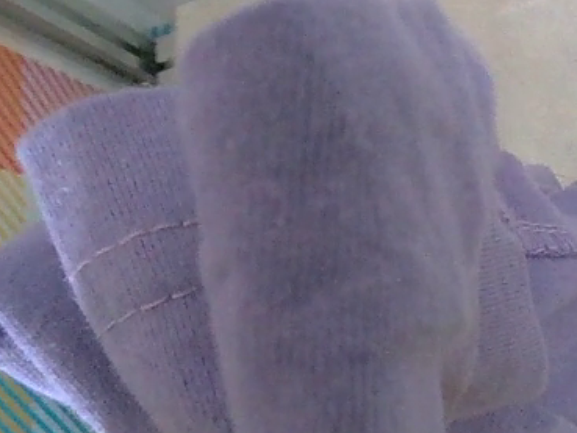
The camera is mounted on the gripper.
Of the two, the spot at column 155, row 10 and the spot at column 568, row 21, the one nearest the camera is the spot at column 568, row 21.
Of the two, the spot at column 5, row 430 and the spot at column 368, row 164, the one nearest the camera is the spot at column 368, row 164.
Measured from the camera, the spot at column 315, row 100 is 6.3 centimetres away.
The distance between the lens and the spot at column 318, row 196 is 6.2 centimetres.
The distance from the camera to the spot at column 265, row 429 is 5.8 centimetres.
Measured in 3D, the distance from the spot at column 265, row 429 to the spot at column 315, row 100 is 3.3 centimetres.
